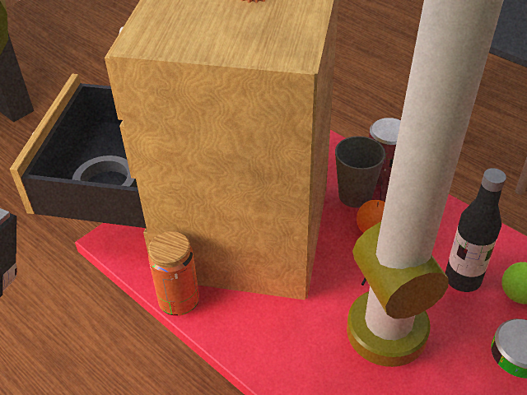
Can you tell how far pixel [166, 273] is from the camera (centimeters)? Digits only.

98.0

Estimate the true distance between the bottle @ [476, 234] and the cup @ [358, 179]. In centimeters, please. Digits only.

24.1

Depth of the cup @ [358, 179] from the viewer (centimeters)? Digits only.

115.7

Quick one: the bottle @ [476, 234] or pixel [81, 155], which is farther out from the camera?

pixel [81, 155]

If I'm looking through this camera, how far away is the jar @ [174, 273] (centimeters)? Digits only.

98.1

